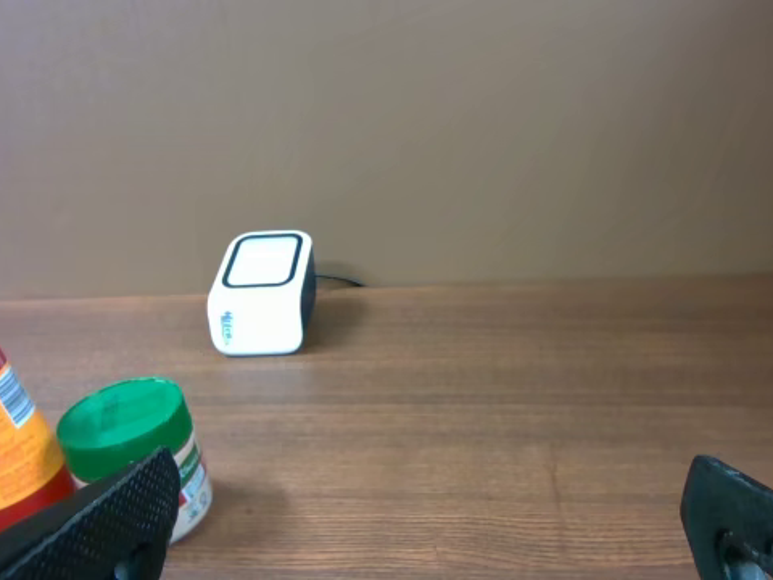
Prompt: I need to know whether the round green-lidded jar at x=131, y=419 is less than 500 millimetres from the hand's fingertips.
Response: yes

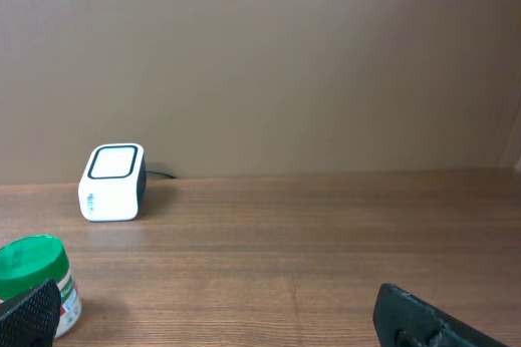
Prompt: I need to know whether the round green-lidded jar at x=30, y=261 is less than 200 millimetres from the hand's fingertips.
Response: no

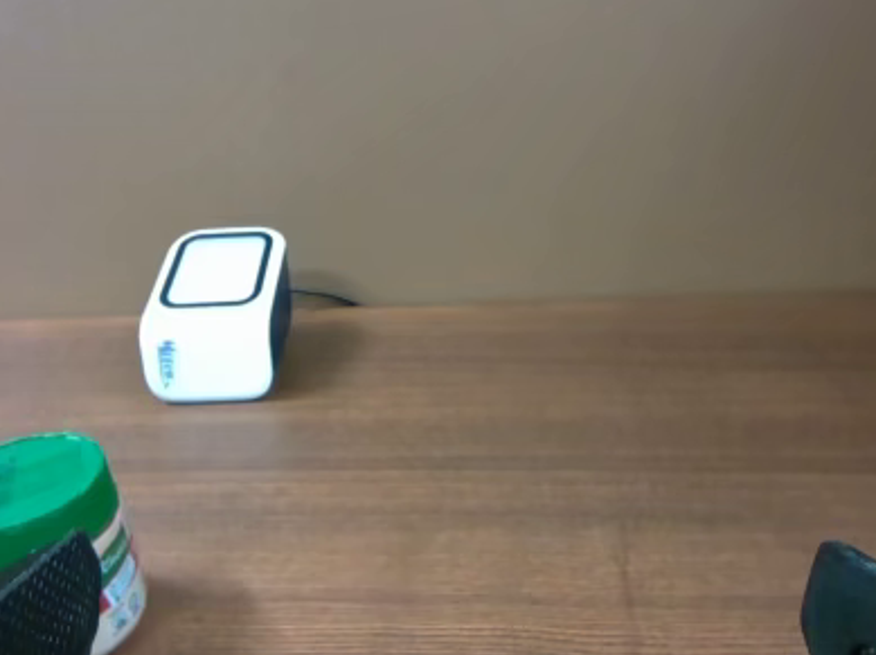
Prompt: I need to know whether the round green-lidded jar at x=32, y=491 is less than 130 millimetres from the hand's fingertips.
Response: no

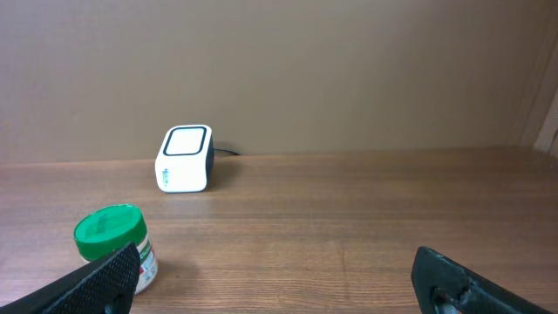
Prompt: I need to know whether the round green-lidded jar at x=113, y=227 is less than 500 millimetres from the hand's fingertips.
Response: yes

